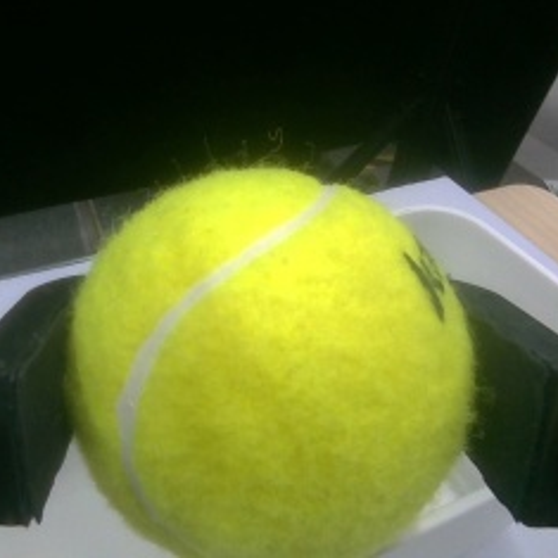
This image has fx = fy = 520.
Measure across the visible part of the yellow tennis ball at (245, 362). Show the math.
Physical size ≈ 6.1 cm
Endpoints: (74, 362), (473, 362)
Apparent size = 473 − 74 = 399 px
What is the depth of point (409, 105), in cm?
129.9
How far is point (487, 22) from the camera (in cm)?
108.9
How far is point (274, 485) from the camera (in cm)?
7.0
